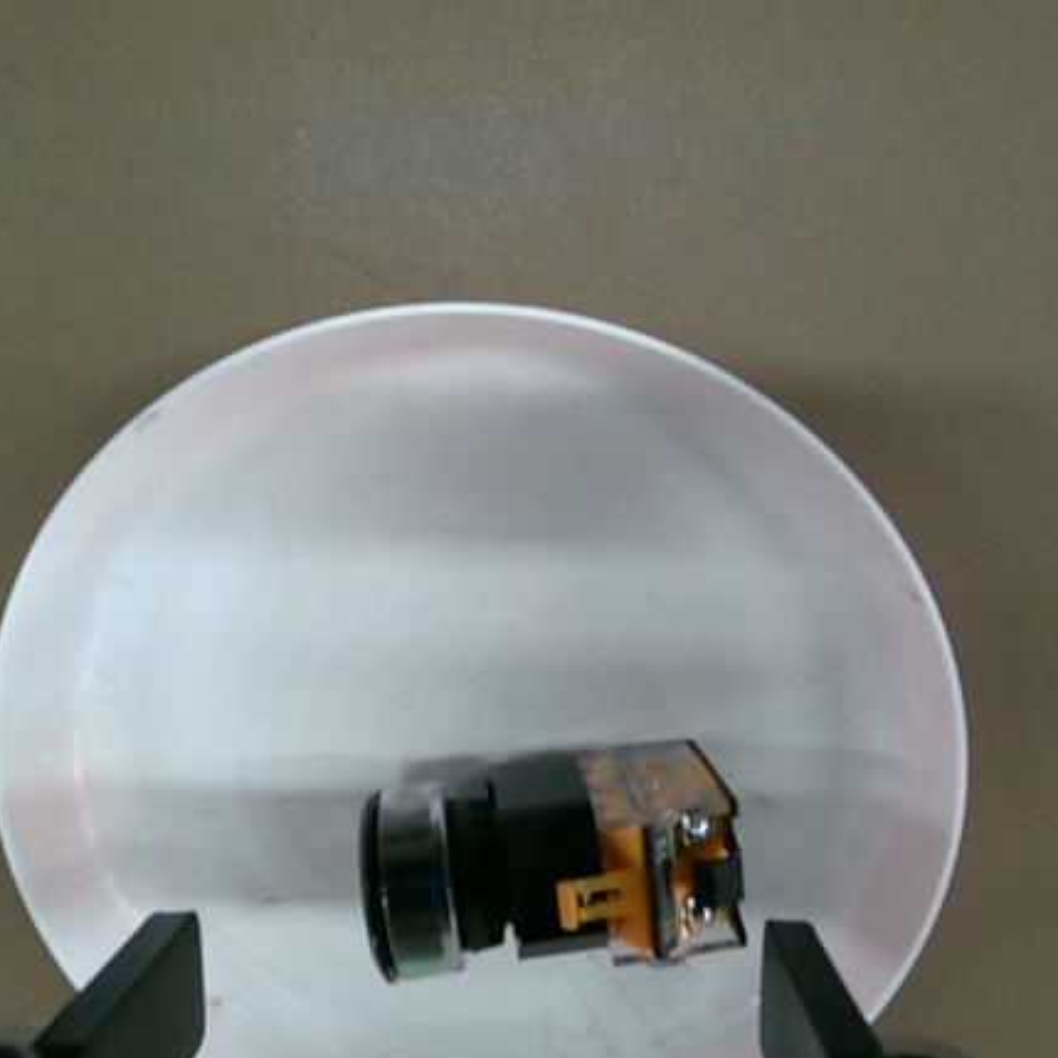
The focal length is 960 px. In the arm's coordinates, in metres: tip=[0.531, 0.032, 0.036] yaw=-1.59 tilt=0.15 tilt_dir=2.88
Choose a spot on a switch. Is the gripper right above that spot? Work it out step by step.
Switch: at (548, 884)
Going straight down, the gripper lands at: (493, 925)
Offset right in the picture ≈ 0.010 m
Offset up in the picture ≈ 0.009 m
Picture right, in the arm's axes = (cos(yaw), sin(yaw)) = (cos(-1.59), sin(-1.59)) = (-0.019, -1.000)
Picture up, in the arm's axes = (-sin(yaw), cos(yaw)) = (1.000, -0.019)
Move = offset right · picture right + offset up · picture up = 0.010 · (-0.019, -1.000) + 0.009 · (1.000, -0.019) = (0.009, -0.010) m
Target = tip + move = (0.531, 0.032) + (0.009, -0.010) = (0.540, 0.022) m
Distance to move = √(0.009² + (-0.010)²) = 0.013 m
Lined up (within 0.02 m)? 0.013 < 0.02, so yes
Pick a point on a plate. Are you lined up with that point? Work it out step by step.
Plate: at (472, 543)
Going straight down, the gripper lands at: (493, 925)
Offset right in the picture ≈ -0.005 m
Offset up in the picture ≈ 0.063 m
Picture right, in the arm's axes = (cos(yaw), sin(yaw)) = (cos(-1.59), sin(-1.59)) = (-0.019, -1.000)
Picture up, in the arm's axes = (-sin(yaw), cos(yaw)) = (1.000, -0.019)
Move = offset right · picture right + offset up · picture up = -0.005 · (-0.019, -1.000) + 0.063 · (1.000, -0.019) = (0.063, 0.004) m
Target = tip + move = (0.531, 0.032) + (0.063, 0.004) = (0.594, 0.036) m
Distance to move = √(0.063² + 0.004²) = 0.063 m
Lined up (within 0.02 m)? 0.063 ≥ 0.02, so no
